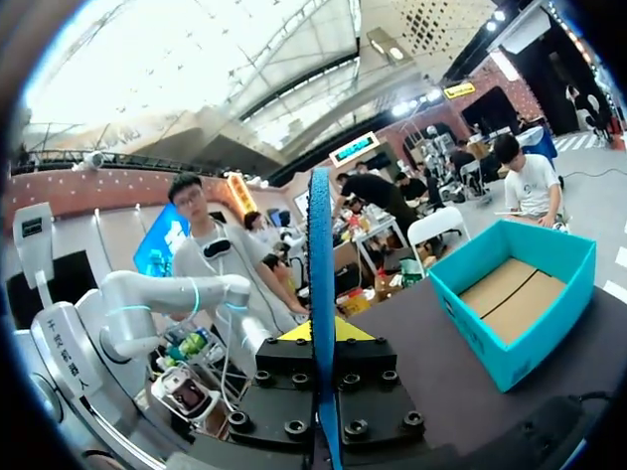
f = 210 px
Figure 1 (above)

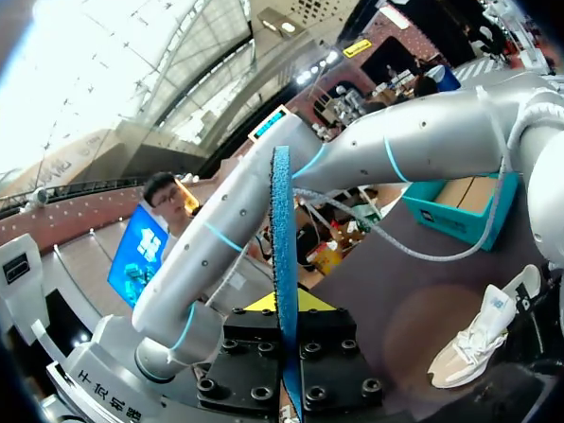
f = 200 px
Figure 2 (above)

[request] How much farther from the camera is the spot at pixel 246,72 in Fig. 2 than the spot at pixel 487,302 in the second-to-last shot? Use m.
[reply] 4.91
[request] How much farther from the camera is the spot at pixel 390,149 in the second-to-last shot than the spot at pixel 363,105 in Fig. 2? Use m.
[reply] 2.62
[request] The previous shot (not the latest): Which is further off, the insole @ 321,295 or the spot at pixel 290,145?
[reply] spot at pixel 290,145
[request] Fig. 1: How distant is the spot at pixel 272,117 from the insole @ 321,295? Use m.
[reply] 6.62
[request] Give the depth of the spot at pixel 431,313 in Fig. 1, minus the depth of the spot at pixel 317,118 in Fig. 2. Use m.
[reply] -5.90
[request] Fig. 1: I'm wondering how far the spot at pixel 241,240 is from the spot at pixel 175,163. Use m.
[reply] 5.08
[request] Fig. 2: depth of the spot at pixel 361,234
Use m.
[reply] 2.05
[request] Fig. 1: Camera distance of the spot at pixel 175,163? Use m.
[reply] 4.44
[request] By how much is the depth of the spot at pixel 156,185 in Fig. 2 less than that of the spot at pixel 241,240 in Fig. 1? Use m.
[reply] 0.32
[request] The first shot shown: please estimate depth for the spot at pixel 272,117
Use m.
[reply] 5.52
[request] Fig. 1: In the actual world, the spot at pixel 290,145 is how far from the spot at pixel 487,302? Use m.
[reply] 7.33
